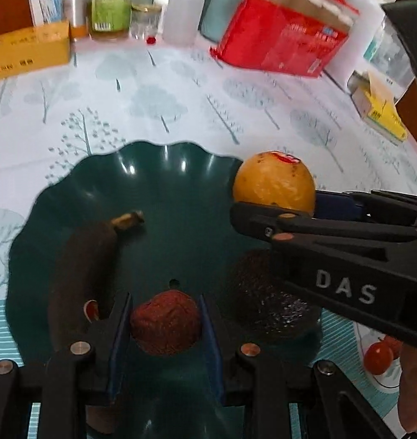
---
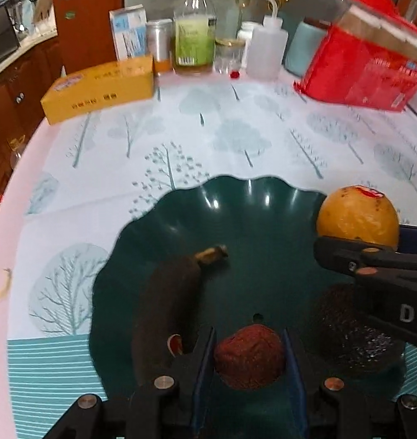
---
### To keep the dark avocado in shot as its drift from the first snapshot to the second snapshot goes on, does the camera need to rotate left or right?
right

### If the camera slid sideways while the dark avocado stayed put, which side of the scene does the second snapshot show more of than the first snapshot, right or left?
left

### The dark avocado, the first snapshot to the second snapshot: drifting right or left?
right

